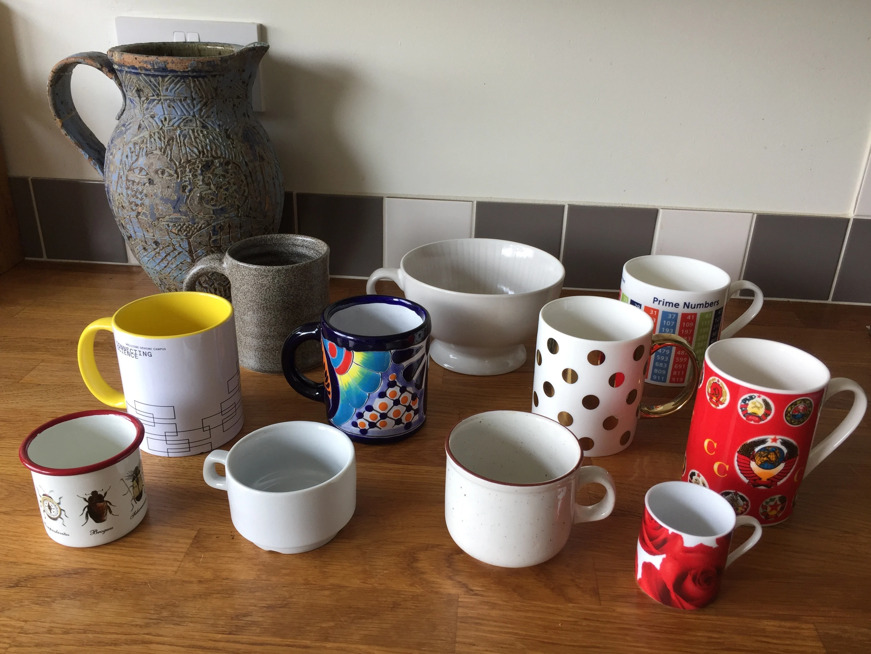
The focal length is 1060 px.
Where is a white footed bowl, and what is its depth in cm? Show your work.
Location: (477, 299)
Edges: (369, 278), (540, 310)
Size in the image = √((540 − 369)² + (310 − 278)²) = 174 px
Real size ≈ 14.2 cm
Depth = focal length × real size ÷ size in the image = 1060 × 14.2 ÷ 174 = 86.5 cm
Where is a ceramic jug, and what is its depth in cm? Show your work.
Location: (180, 151)
Edges: (138, 45), (227, 294)
Size in the image = √((227 − 138)² + (294 − 45)²) = 264 px
Real size ≈ 21.5 cm
Depth = focal length × real size ÷ size in the image = 1060 × 21.5 ÷ 264 = 86.3 cm
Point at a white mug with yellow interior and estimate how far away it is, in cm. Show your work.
Location: (172, 370)
Edges: (132, 303), (218, 446)
Size in the image = √((218 − 132)² + (446 − 303)²) = 167 px
Real size ≈ 11.6 cm
Depth = focal length × real size ÷ size in the image = 1060 × 11.6 ÷ 167 = 73.6 cm
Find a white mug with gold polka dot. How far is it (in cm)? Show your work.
Location: (598, 369)
Edges: (576, 296), (623, 449)
Size in the image = √((623 − 576)² + (449 − 296)²) = 160 px
Real size ≈ 11.3 cm
Depth = focal length × real size ÷ size in the image = 1060 × 11.3 ÷ 160 = 74.9 cm
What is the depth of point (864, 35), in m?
0.892
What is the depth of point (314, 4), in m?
0.916
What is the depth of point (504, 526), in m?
0.639
